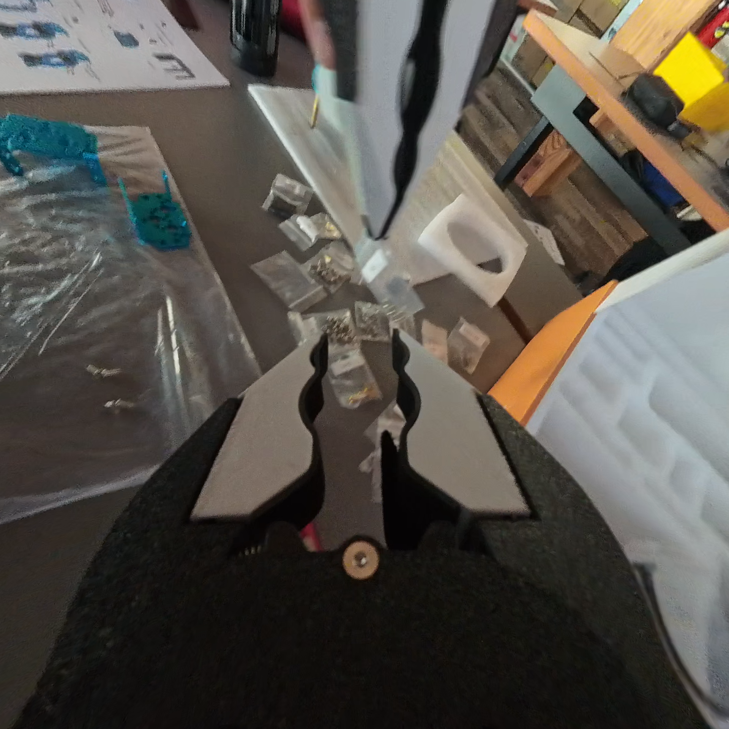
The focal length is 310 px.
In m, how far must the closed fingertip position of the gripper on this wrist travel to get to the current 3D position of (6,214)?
0.275

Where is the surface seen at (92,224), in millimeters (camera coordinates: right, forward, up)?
(-209, 235, 107)

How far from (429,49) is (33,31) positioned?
420mm

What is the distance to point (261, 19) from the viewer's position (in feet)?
1.138

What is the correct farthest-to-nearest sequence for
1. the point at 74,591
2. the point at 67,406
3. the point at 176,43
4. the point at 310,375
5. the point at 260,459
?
the point at 176,43, the point at 67,406, the point at 74,591, the point at 310,375, the point at 260,459

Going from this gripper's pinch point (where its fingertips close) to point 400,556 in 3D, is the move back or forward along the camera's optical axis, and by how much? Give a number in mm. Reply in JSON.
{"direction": "back", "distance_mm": 100}

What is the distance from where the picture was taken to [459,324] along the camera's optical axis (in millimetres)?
325

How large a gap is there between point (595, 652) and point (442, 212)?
40.9cm

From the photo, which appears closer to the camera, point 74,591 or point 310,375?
point 310,375

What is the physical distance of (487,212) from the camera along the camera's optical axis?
0.443 metres

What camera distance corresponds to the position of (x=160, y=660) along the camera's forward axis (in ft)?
0.135

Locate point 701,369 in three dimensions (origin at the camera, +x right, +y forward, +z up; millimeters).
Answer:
(337, 306, -5)

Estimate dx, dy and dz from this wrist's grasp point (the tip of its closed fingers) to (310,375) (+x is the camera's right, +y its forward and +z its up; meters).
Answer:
(-0.017, -0.050, -0.019)

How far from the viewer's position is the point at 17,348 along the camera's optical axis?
187 millimetres

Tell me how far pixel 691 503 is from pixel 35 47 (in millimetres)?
696

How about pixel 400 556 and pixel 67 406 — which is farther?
pixel 67 406

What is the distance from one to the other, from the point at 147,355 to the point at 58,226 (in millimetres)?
123

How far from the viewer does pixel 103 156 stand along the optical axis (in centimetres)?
26.1

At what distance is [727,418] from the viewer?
30.6 centimetres

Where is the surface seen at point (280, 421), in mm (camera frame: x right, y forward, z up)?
(-23, 85, -16)

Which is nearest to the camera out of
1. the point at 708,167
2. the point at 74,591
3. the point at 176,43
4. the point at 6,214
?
the point at 74,591

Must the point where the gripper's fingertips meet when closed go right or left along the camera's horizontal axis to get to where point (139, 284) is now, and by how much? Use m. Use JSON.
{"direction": "left", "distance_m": 0.168}

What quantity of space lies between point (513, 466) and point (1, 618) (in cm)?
23.7

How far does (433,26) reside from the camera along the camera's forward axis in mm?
118

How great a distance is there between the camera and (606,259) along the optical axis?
224.3 cm

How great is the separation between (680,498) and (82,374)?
445mm

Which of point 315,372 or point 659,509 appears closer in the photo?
point 315,372
